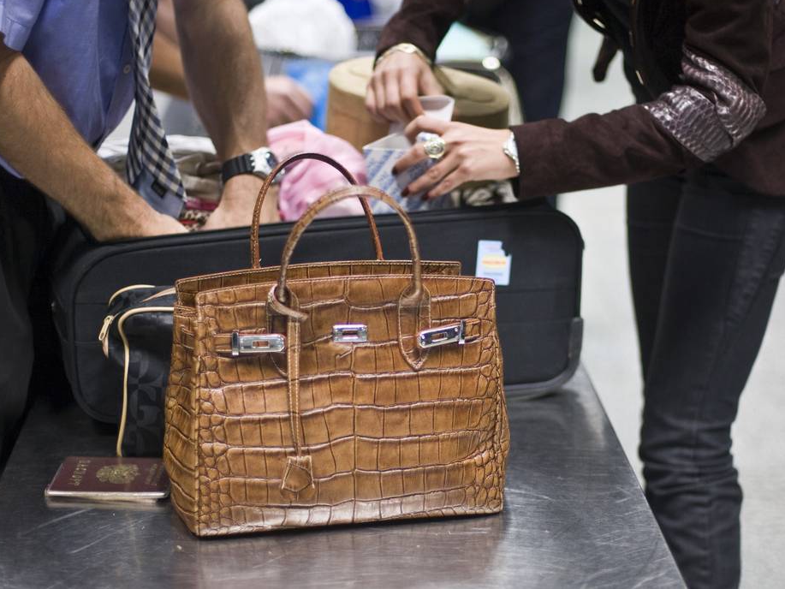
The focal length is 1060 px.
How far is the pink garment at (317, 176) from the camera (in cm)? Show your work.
Endpoints: (296, 121), (296, 220)
True span ≈ 15.4 cm
Span in the image = 220 - 121 = 99 px
Distance = focal length × true span / span in the image = 1060 × 15.4 / 99 = 164.9 cm
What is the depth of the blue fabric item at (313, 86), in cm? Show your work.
Endpoints: (318, 59), (318, 128)
True span ≈ 15.4 cm
Span in the image = 128 - 59 = 69 px
Distance = focal length × true span / span in the image = 1060 × 15.4 / 69 = 236.6 cm
